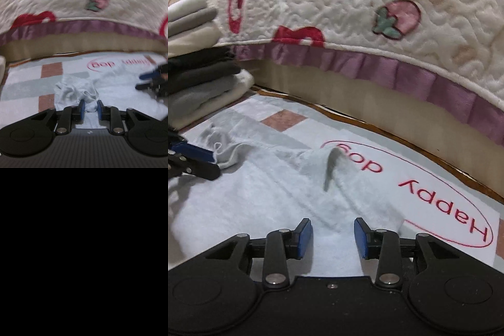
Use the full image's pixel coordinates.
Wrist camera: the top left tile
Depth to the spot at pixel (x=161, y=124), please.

About 0.053m.

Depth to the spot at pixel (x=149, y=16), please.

About 0.245m.

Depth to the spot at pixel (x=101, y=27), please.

About 0.274m.

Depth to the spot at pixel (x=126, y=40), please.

About 0.321m.

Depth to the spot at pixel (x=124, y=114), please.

About 0.088m.

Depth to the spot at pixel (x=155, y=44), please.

About 0.343m.

